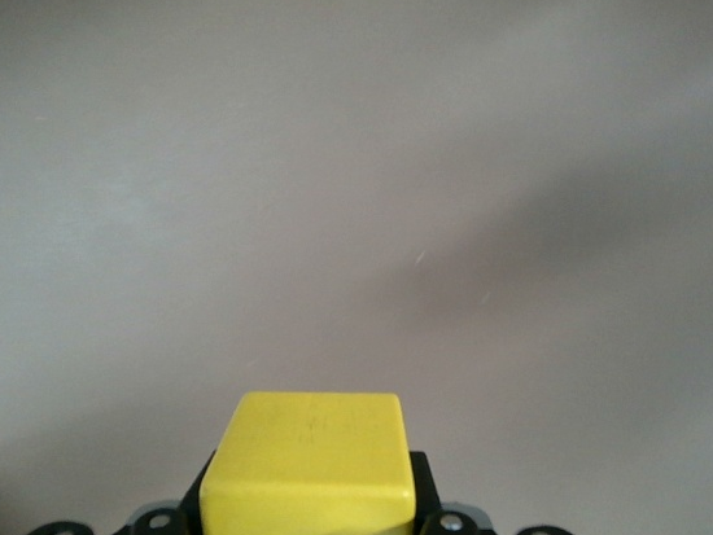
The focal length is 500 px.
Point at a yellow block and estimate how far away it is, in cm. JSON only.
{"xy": [307, 500], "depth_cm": 11.3}
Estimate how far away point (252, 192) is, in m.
0.409
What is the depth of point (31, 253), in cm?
41.7
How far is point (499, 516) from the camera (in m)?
0.499
